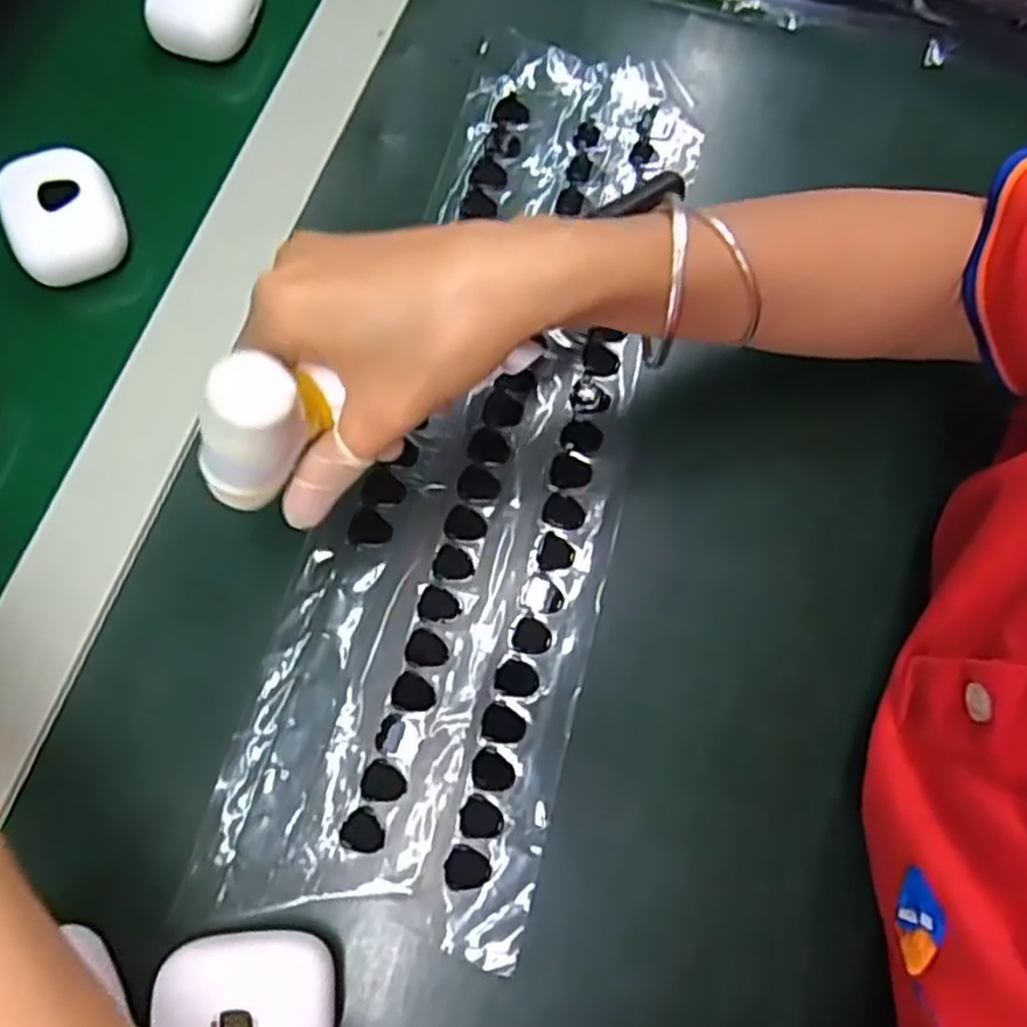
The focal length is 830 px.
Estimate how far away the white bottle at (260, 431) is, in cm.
24.6
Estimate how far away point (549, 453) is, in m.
0.36
